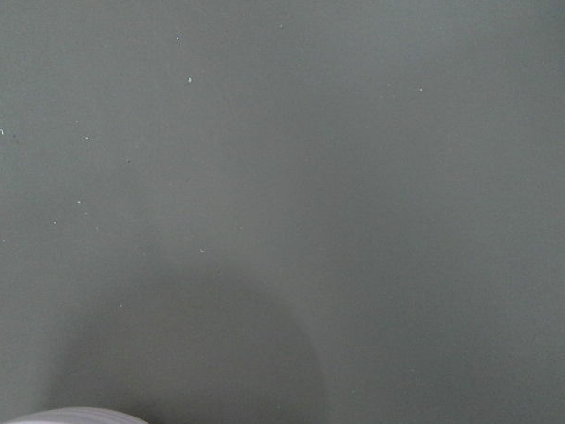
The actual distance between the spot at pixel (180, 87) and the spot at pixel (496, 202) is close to 25 centimeters.
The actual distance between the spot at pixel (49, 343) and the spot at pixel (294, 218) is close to 21 centimeters.
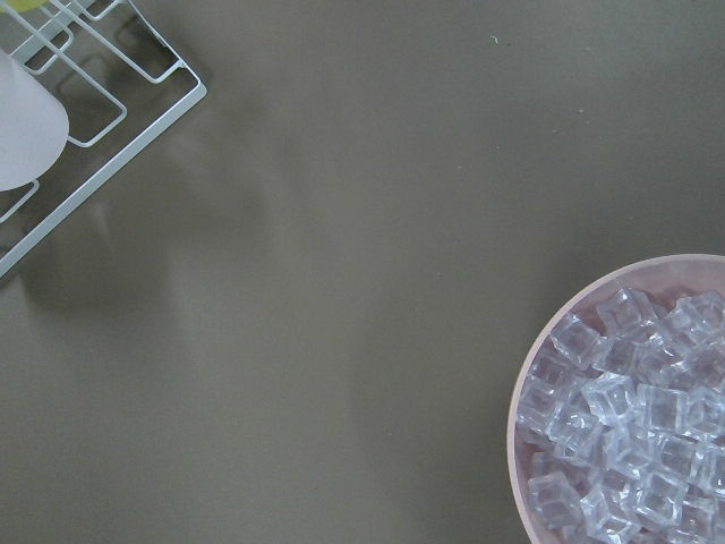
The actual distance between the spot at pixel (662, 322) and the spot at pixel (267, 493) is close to 27 centimeters.
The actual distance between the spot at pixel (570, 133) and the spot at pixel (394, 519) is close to 30 centimeters.
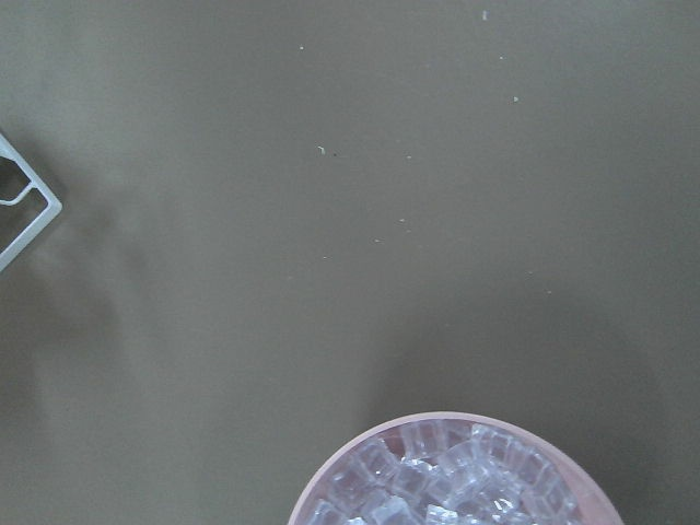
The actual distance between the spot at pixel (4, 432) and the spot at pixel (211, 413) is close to 18 centimeters.
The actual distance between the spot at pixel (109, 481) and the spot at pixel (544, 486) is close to 32 centimeters.
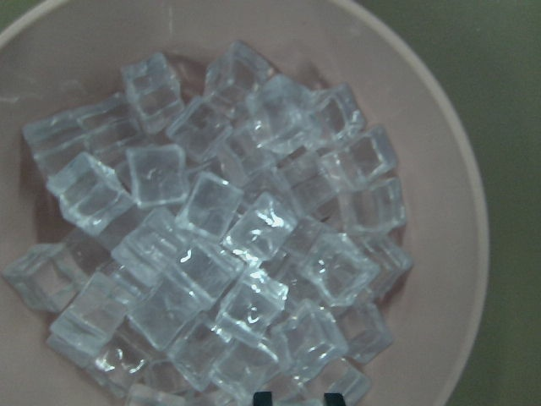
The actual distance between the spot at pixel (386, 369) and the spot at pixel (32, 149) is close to 17 centimeters.
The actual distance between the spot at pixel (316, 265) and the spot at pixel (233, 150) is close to 6 centimeters.
